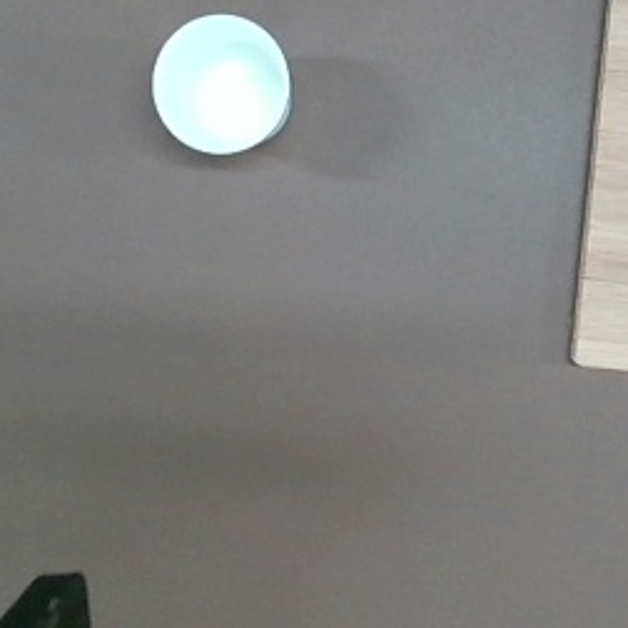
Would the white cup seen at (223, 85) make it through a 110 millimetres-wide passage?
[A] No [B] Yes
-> [B] Yes
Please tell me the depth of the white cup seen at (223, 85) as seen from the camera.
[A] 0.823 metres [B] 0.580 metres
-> [B] 0.580 metres
